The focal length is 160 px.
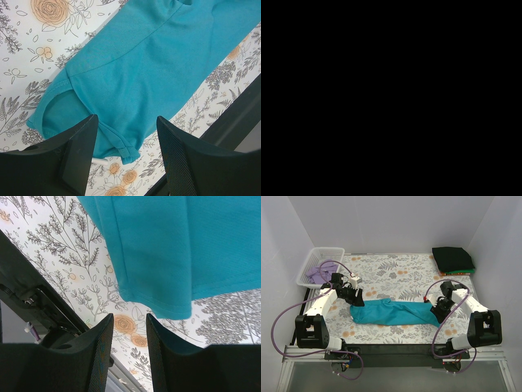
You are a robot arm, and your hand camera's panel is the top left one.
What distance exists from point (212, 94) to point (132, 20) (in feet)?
0.730

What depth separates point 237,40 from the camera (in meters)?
0.297

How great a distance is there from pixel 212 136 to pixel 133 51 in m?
0.273

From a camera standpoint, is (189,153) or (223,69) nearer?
(189,153)

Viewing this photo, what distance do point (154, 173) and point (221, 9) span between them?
319 mm

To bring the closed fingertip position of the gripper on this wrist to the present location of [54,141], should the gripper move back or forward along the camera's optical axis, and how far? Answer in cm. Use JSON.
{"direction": "back", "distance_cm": 6.6}

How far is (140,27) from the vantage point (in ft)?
0.679

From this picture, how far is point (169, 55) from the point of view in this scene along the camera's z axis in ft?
0.738

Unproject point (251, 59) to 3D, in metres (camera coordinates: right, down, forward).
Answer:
(0.272, -0.087, 0.345)

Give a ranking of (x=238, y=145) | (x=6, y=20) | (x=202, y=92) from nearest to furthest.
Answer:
(x=6, y=20)
(x=202, y=92)
(x=238, y=145)

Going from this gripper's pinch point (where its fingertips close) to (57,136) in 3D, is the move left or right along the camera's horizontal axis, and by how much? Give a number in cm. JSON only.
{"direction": "left", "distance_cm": 3.9}

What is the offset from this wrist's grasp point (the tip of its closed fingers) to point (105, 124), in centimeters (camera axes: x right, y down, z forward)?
(-2.9, 1.6, 6.6)

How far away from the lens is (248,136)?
412 millimetres

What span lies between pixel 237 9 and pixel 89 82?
0.295 metres

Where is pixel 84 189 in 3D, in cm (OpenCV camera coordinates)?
(-3.0, 6.3, 11.1)

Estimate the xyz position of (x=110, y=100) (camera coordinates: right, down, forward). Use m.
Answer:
(-0.022, 0.002, 0.212)

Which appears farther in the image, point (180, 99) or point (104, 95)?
point (180, 99)

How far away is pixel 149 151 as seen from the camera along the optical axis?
29.1 cm

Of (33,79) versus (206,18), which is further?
(206,18)

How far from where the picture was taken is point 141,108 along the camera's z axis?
0.226 metres

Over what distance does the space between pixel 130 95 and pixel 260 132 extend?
0.430m

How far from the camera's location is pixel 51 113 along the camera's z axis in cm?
19.7

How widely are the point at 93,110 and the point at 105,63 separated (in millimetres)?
63

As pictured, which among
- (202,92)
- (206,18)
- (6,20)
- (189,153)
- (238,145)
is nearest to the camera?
(189,153)

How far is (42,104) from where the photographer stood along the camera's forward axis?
18.2 centimetres

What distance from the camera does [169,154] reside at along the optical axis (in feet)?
0.339

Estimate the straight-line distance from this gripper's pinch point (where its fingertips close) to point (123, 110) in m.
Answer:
0.070
